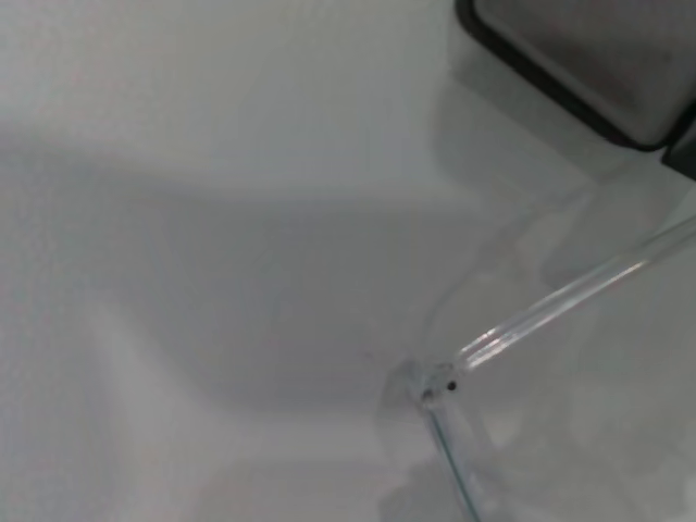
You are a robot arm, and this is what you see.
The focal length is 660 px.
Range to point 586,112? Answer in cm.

19 centimetres

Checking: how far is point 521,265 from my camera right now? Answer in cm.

21 centimetres

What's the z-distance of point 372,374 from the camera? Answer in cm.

21 centimetres

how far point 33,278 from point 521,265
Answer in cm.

14 centimetres

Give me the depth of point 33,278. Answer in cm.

19 centimetres

